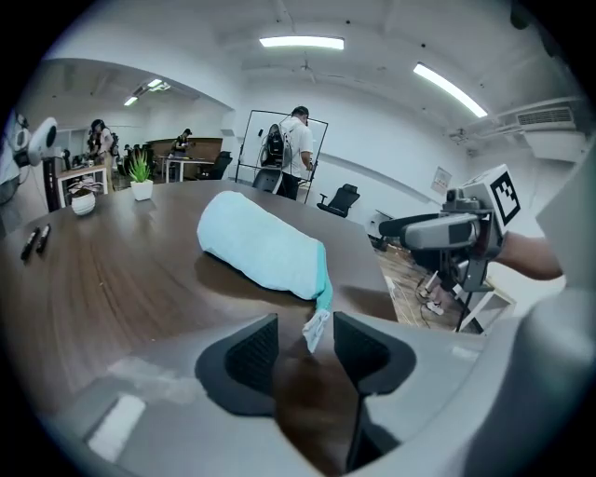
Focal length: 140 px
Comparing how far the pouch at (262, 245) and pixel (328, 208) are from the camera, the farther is pixel (328, 208).
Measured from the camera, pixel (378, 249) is 2.75 meters away.
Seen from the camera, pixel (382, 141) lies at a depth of 2.20 meters.
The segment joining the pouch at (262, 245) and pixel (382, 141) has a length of 3.29 meters.
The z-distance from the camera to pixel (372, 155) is 2.36 meters.
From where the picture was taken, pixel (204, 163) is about 2.75 meters away.
